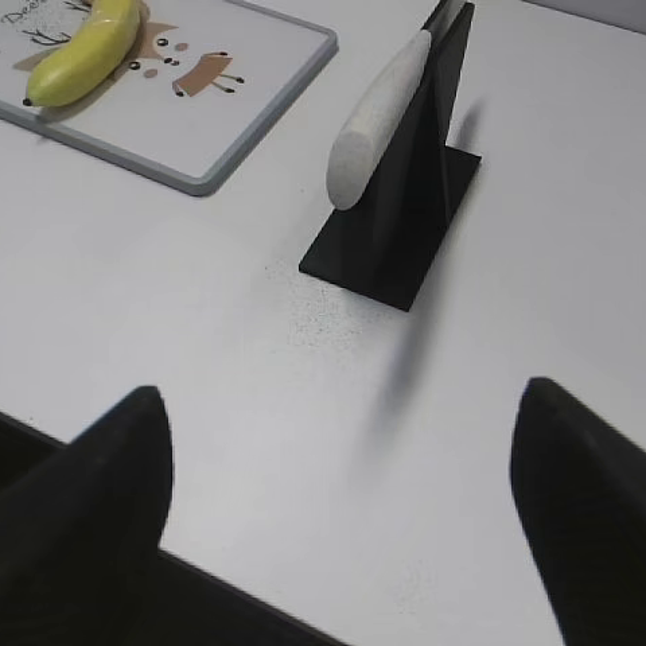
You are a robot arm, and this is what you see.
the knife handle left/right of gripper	Right
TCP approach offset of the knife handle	180 mm
